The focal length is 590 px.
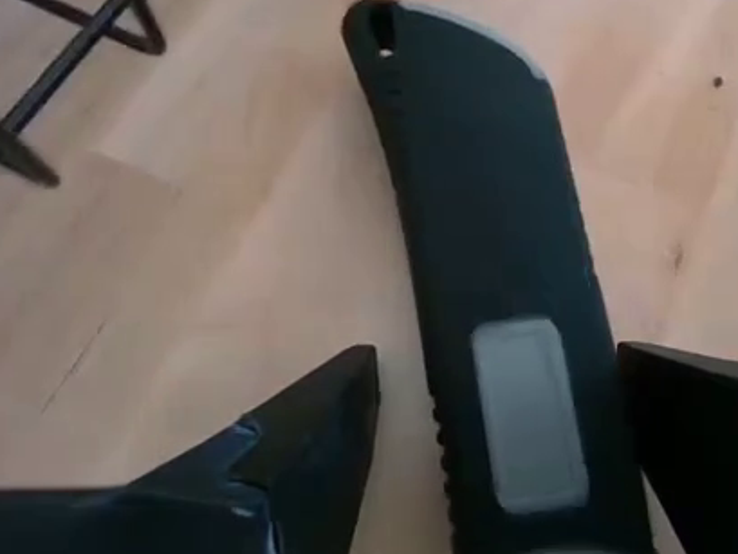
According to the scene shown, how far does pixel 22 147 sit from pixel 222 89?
0.05 meters

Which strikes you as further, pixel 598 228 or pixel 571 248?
pixel 598 228

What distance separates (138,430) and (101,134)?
0.232 feet

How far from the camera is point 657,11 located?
137 mm

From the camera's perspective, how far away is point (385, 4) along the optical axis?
0.12 meters

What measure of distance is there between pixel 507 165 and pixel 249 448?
66 millimetres

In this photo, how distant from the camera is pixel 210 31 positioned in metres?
0.15

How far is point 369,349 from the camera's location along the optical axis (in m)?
0.10

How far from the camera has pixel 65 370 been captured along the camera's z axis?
4.85 inches

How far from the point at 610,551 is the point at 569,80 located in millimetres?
102

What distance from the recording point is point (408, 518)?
4.05 inches

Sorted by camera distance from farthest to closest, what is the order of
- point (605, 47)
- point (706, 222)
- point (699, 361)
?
point (605, 47), point (706, 222), point (699, 361)

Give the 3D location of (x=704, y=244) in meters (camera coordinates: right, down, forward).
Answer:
(0.070, -0.007, 0.113)

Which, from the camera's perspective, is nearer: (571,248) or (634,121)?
(571,248)

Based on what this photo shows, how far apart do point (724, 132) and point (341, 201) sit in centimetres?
8.7

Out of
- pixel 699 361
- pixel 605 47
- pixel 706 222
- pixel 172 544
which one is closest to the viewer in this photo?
pixel 172 544

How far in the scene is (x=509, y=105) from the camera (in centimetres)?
10.7

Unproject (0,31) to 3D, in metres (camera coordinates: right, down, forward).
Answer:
(-0.093, -0.063, 0.161)

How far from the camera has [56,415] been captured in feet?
0.39

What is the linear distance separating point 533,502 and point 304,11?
12.8cm

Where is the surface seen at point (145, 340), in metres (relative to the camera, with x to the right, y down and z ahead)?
(-0.044, 0.013, 0.123)

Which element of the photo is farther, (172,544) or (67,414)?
(67,414)

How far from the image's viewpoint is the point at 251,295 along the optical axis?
0.406 ft
